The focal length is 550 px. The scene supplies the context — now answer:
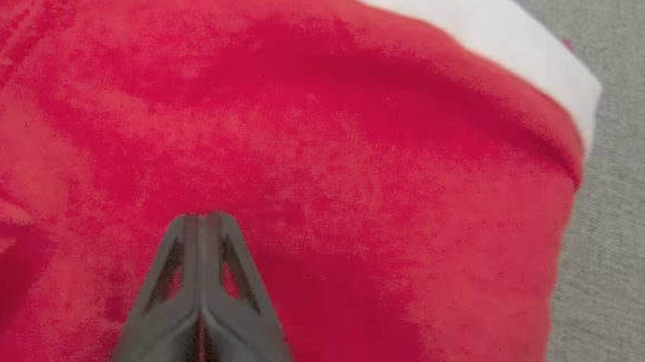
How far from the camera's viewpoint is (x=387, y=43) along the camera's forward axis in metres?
0.13

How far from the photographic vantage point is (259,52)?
133 millimetres

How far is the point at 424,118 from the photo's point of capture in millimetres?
136

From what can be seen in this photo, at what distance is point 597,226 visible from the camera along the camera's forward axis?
6.63 inches

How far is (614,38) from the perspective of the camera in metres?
0.22

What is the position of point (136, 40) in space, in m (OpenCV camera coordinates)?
(-0.046, -0.035, 0.131)

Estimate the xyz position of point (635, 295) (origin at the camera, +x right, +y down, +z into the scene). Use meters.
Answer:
(0.082, 0.031, 0.158)

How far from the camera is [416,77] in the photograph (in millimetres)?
132

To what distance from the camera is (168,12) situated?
131mm

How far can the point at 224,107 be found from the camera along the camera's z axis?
134 mm

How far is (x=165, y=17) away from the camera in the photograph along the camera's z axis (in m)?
0.13

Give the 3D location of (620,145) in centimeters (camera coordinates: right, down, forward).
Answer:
(9.0, -1.1, 18.7)
